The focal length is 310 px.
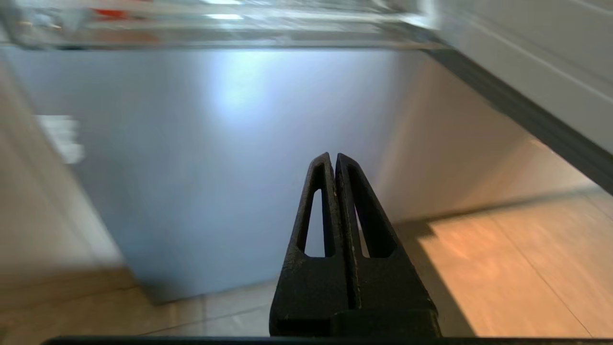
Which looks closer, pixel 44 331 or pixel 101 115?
pixel 101 115

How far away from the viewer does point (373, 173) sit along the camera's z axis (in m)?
0.732

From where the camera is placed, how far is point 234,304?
3.028 ft

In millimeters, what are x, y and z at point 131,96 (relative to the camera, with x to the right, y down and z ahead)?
(-255, -112, 446)

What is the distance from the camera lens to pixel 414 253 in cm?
110.4

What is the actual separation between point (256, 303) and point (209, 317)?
140 millimetres

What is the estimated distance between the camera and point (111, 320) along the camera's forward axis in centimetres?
86.3

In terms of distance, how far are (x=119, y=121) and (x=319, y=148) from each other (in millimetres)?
345

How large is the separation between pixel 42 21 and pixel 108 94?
11.5cm

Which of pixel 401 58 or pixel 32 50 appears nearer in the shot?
pixel 32 50

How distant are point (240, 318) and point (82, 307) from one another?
45.2 cm

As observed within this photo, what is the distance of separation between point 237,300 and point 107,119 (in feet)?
2.201

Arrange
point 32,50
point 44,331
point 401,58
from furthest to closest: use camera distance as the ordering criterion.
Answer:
point 44,331, point 401,58, point 32,50

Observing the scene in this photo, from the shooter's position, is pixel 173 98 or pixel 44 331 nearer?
pixel 173 98

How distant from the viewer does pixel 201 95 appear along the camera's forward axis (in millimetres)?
474

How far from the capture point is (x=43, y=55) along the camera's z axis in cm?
38.5

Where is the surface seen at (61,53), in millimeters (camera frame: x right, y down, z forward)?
(-311, -151, 388)

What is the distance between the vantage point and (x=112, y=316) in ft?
2.862

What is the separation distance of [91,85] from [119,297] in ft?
2.414

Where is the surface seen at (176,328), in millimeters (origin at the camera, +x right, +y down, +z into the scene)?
(-369, 439, 864)

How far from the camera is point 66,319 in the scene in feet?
2.802

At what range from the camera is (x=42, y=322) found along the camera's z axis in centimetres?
84.6

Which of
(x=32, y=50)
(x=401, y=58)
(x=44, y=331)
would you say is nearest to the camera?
(x=32, y=50)
